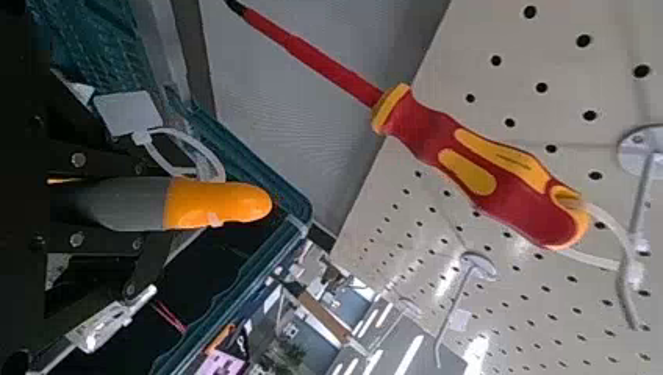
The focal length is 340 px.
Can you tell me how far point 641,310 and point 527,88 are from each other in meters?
0.19

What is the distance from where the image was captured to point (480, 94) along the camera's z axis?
0.694ft

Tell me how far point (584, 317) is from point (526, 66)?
22.7 cm

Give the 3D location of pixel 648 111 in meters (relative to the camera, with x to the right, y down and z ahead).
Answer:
(0.155, -0.039, 0.166)

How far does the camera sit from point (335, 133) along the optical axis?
369mm

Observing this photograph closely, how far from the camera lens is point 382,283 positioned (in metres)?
0.48

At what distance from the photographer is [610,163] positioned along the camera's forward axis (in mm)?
192

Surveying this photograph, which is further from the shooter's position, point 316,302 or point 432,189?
point 316,302

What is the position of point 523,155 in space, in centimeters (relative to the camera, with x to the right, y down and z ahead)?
(7.7, -1.5, 13.8)

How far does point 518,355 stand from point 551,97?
1.068 ft

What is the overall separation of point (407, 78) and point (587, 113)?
12.7cm

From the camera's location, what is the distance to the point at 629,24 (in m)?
0.15

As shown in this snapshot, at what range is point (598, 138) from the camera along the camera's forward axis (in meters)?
0.19

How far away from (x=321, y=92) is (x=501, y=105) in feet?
0.60

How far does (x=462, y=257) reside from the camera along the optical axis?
32.3 cm

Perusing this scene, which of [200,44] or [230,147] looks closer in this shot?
[230,147]

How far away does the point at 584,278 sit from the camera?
0.842 feet

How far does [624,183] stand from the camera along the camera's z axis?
0.19 metres

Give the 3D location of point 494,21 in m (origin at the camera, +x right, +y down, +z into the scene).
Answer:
(0.086, -0.092, 0.180)

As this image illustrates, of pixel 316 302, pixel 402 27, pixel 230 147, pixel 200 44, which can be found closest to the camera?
pixel 230 147

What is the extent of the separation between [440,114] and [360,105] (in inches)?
7.01

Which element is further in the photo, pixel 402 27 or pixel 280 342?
pixel 280 342

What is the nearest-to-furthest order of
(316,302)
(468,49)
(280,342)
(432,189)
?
(468,49) < (432,189) < (316,302) < (280,342)
